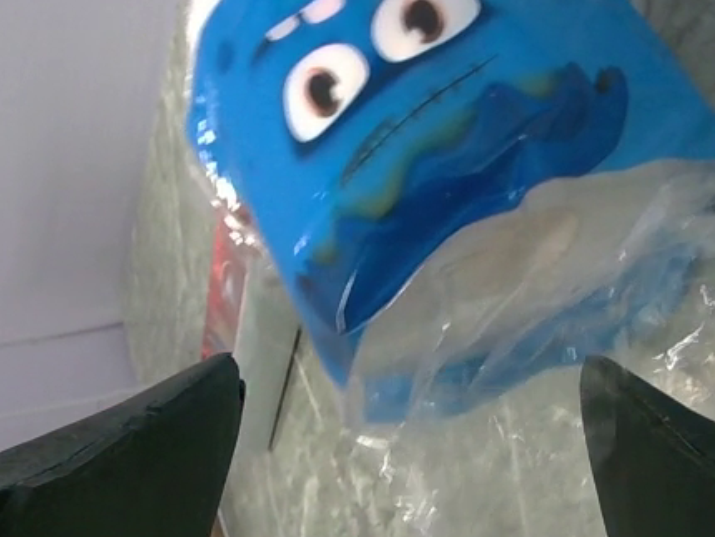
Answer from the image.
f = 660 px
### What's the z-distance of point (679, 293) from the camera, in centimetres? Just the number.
18.1

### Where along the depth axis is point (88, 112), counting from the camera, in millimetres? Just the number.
645

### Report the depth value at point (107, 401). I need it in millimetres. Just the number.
895

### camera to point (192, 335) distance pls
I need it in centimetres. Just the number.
63.6

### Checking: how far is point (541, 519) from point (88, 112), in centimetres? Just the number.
56.9

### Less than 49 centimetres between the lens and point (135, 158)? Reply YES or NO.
NO

